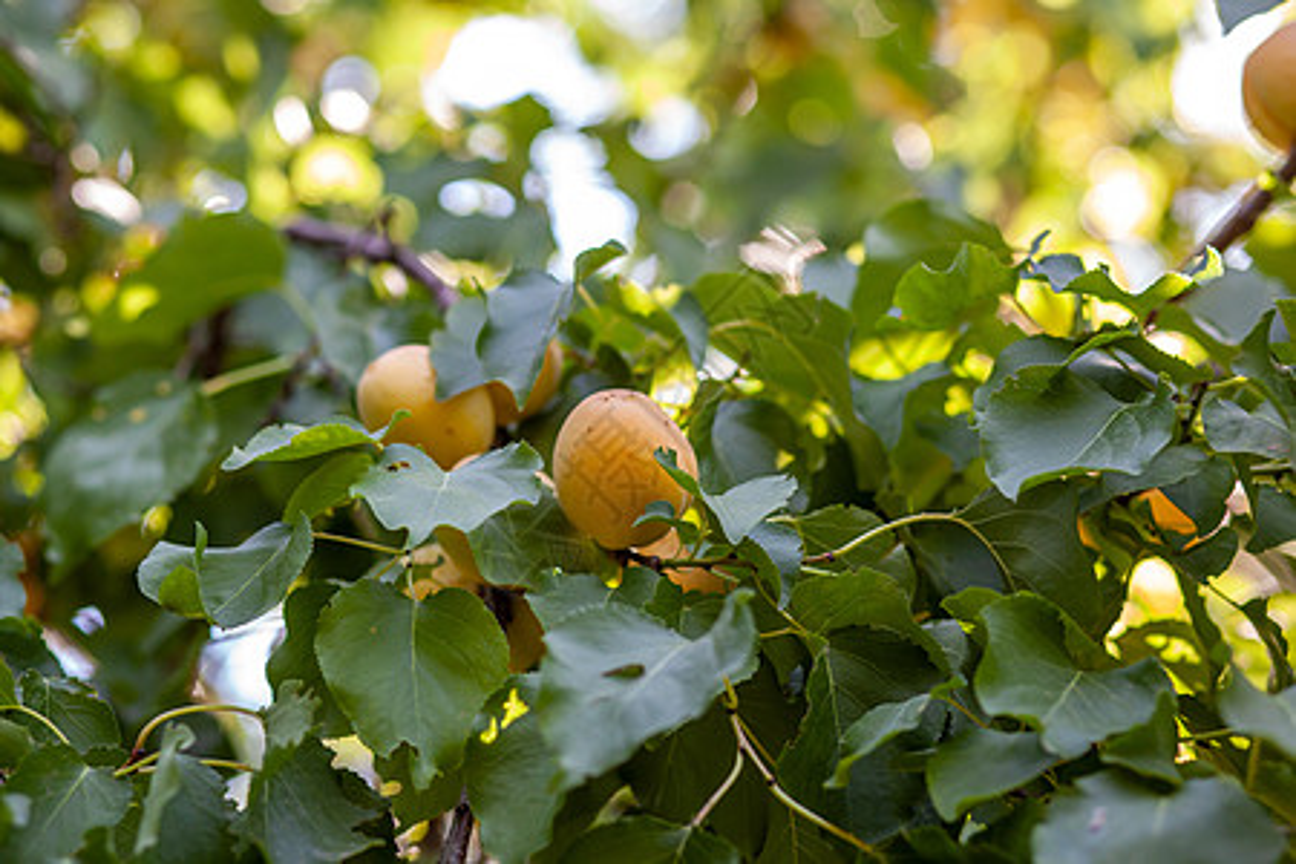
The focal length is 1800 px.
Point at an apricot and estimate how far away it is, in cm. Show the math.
Position in the image: (617, 468)
Endpoints: (614, 548), (620, 390)
Size in pixels = sqrt((620 - 614)^2 + (548 - 390)^2) = 158 px
Actual size: about 4.4 cm
Distance from the camera = focal length * actual size / size in pixels = 1800 * 4.4 / 158 = 50.1 cm
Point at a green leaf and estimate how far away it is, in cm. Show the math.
Position in the image: (635, 681)
Endpoints: (540, 721), (753, 629)
Size in pixels = sqrt((753 - 540)^2 + (721 - 629)^2) = 232 px
Actual size: about 5.4 cm
Distance from the camera = focal length * actual size / size in pixels = 1800 * 5.4 / 232 = 41.9 cm
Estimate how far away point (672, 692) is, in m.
0.411
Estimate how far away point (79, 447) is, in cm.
67.8
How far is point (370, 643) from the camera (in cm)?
46.3
